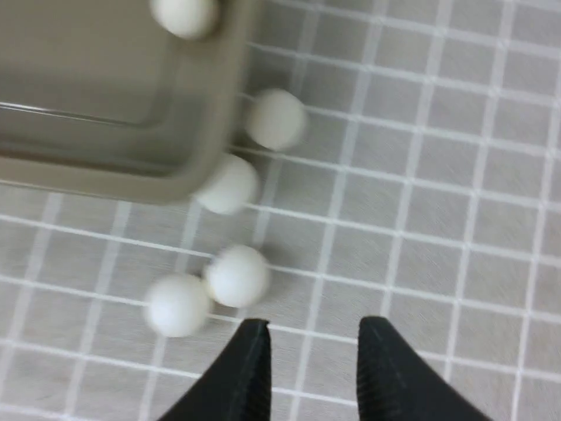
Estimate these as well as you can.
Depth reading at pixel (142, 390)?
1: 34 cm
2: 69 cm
1: 34 cm
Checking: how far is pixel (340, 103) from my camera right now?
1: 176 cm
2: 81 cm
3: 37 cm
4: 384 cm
3: 37 cm
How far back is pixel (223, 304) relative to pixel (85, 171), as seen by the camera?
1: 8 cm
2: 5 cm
1: 8 cm
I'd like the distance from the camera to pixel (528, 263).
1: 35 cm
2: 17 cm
1: 35 cm
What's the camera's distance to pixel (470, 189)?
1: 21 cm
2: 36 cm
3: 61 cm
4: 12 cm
2: 36 cm
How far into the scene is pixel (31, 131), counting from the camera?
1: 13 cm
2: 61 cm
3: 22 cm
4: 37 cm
4: 37 cm
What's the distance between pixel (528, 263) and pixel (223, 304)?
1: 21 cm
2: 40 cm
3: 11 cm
1: 21 cm
